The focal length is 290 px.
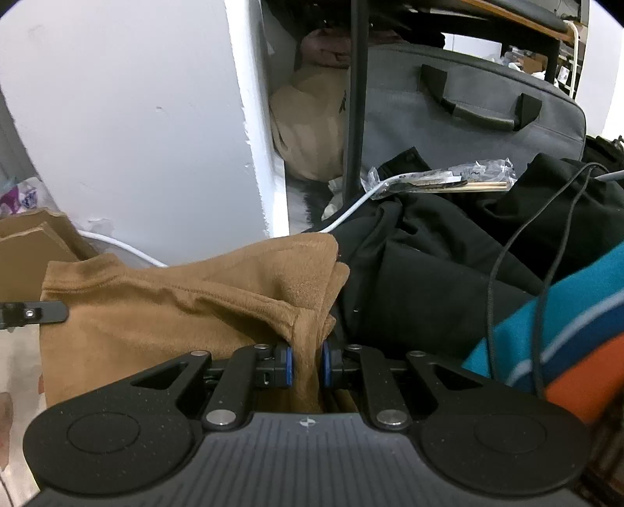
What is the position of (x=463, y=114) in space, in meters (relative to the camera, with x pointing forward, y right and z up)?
(0.310, 0.203, 0.200)

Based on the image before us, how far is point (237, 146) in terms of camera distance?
214mm

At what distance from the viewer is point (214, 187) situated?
238 millimetres

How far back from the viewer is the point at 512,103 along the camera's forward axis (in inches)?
10.91

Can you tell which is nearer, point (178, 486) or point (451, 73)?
point (178, 486)

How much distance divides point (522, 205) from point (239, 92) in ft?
0.87

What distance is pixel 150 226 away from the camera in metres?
0.26

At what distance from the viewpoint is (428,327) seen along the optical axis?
0.19 meters

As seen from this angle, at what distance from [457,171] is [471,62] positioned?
0.17 metres

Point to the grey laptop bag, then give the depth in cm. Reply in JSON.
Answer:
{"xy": [468, 117], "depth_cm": 30.9}

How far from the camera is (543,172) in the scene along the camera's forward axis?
19.7cm

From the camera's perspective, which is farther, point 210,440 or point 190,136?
point 190,136

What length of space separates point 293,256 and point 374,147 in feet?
1.01

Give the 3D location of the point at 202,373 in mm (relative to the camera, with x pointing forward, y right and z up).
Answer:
(80, -33, -33)

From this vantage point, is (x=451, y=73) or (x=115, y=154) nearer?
(x=115, y=154)

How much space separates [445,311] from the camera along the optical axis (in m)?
0.18

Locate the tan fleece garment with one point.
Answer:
(187, 311)

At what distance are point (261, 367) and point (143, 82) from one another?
0.686ft

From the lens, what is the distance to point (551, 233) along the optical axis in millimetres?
175
